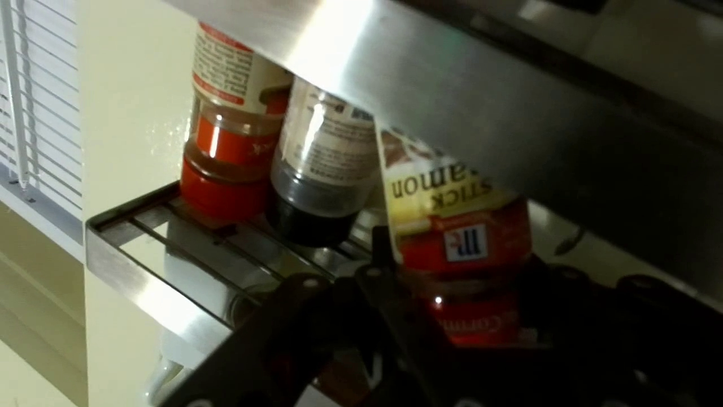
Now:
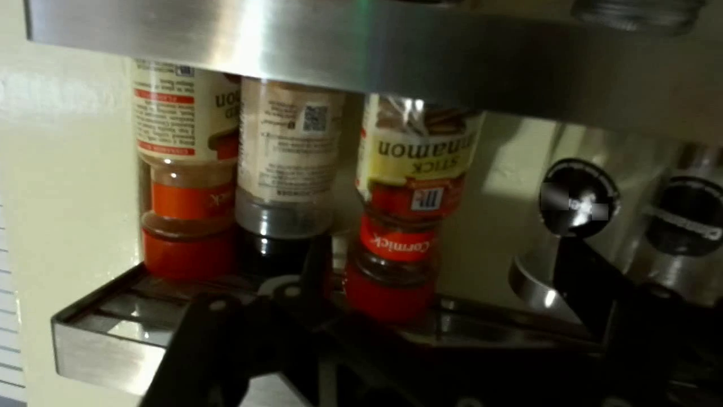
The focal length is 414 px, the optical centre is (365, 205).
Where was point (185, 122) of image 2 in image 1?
[240, 70]
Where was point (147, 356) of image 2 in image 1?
[158, 285]
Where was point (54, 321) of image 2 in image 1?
[88, 225]
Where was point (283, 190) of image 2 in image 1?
[317, 169]
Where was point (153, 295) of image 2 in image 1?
[185, 216]
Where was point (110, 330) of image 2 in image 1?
[135, 244]
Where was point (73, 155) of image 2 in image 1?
[141, 53]
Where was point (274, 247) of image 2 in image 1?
[299, 217]
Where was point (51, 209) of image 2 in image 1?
[116, 98]
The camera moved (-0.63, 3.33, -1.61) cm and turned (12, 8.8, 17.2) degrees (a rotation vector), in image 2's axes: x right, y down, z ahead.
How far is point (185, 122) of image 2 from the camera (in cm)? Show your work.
Match in image 1: (240, 70)
Lens distortion: small
Without the rotation = (240, 70) rotated by (-12, -8.8, -17.2) degrees = (150, 207)
Shift in y = 207 − 122 = 85 px
Pixels from centre = 207 − 205 = 2 px
Depth = (focal length × move down − pixels from centre × move ahead) ÷ shift = (414 × 3.33 − 2 × (-1.61)) ÷ 85 = (1378.62 − (-3.22)) ÷ 85 = 1381.84 ÷ 85 = 16.3 cm
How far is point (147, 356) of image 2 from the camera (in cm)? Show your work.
Match in image 1: (158, 285)
Lens distortion: small
Without the rotation = (158, 285) rotated by (-12, -8.8, -17.2) degrees = (104, 473)
Shift in y = 473 − 356 = 117 px
Pixels from centre = 473 − 205 = 268 px
Depth = (focal length × move down − pixels from centre × move ahead) ÷ shift = (414 × 3.33 − 268 × (-1.61)) ÷ 117 = (1378.62 − (-431.48)) ÷ 117 = 1810.1 ÷ 117 = 15.5 cm
